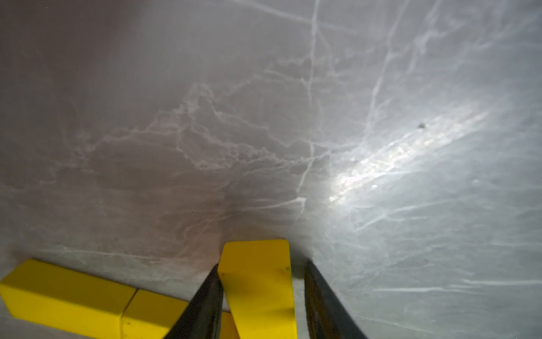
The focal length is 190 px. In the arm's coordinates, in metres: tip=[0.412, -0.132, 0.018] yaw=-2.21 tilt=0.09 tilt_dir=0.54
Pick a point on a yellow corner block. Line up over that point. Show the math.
Yellow corner block: at (153, 312)
Going straight down, the gripper lands at: (265, 274)
Offset right in the image ≈ -0.059 m
Offset up in the image ≈ -0.024 m
Image right, in the arm's axes = (cos(yaw), sin(yaw)) = (cos(-2.21), sin(-2.21)) = (-0.597, -0.803)
Image up, in the arm's axes = (-sin(yaw), cos(yaw)) = (0.803, -0.597)
Move = offset right × image right + offset up × image up = -0.059 × (-0.597, -0.803) + (-0.024) × (0.803, -0.597) = (0.016, 0.062) m
New position = tip + move = (0.412, -0.132) + (0.016, 0.062) = (0.428, -0.070) m
Length of the move = √(0.016² + 0.062²) = 0.064 m
Lined up before moving (within 0.02 m)? 0.064 ≥ 0.02, so no
